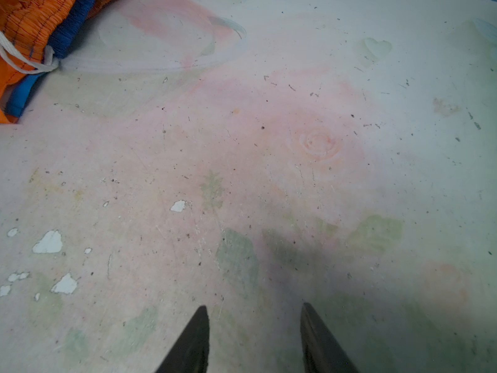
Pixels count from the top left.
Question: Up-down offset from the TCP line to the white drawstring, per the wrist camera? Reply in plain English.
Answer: About 11.1 centimeters up.

